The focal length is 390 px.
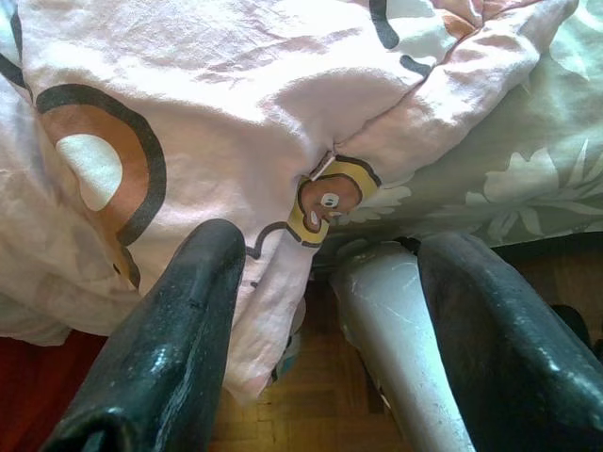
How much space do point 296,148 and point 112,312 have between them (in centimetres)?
21.5

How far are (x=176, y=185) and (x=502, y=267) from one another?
166mm

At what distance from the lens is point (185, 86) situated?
0.618 ft

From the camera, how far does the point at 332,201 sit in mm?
250

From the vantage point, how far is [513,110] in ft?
0.797

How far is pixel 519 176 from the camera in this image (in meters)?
0.256

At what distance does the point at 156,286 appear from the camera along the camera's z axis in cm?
6.9

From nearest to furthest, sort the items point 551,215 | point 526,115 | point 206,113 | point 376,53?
point 206,113 < point 376,53 < point 526,115 < point 551,215

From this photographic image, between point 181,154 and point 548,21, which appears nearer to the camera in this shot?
point 181,154

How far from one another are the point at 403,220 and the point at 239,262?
21.9cm

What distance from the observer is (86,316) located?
0.313 metres

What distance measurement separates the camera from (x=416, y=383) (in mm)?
181

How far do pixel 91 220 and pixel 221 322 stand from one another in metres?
0.173

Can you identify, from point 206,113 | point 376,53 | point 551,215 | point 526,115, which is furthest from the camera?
point 551,215

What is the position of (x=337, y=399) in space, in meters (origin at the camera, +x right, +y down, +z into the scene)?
(0.056, 0.287, 0.616)

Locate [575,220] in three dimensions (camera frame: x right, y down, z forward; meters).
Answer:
(0.242, -0.003, 0.333)

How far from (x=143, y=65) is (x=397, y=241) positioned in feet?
0.732

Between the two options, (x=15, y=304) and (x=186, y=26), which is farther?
(x=15, y=304)

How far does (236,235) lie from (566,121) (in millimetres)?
251

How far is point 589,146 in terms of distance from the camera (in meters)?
0.247

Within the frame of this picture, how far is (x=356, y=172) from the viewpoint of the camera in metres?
0.245

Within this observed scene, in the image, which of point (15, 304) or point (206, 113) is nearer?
point (206, 113)

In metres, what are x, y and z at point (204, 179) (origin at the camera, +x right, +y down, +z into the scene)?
(-0.052, -0.024, 0.200)
